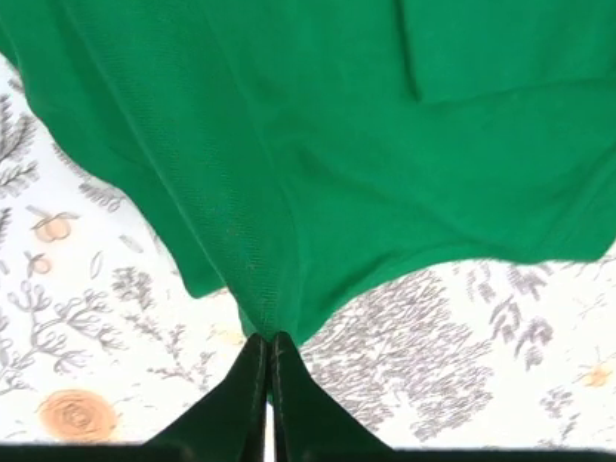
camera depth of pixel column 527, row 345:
27.7 cm
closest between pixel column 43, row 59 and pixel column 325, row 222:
pixel column 43, row 59
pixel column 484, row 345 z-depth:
27.5 cm
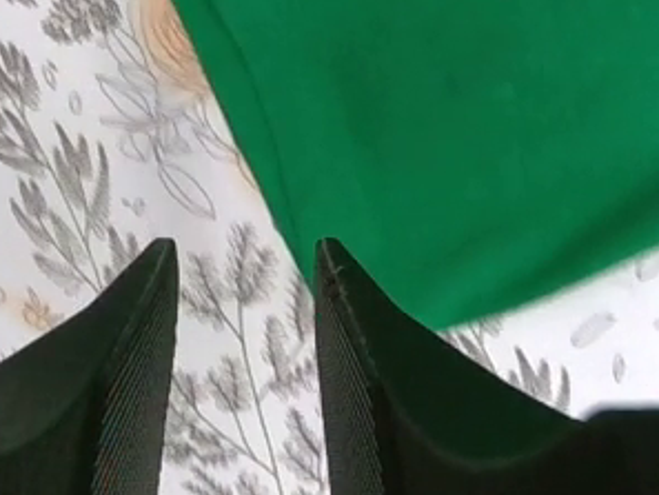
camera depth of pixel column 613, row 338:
24.4 cm
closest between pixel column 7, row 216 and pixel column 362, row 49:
pixel column 362, row 49
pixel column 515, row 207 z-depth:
22.5 cm
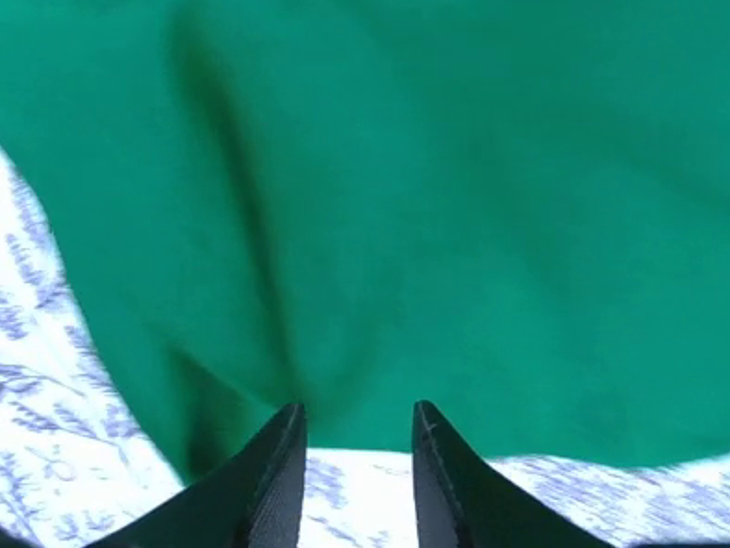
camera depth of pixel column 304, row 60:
16.5 cm
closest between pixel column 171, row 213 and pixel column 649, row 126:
pixel column 649, row 126
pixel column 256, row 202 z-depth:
18.4 cm
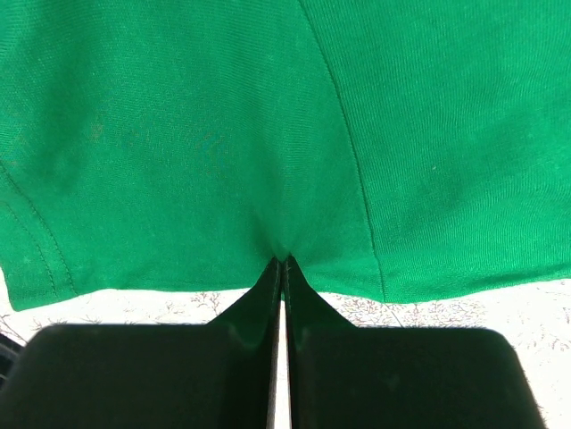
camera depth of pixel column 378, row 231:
13.5 cm
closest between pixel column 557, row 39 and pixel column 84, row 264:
pixel column 557, row 39
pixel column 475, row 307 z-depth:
16.6 cm
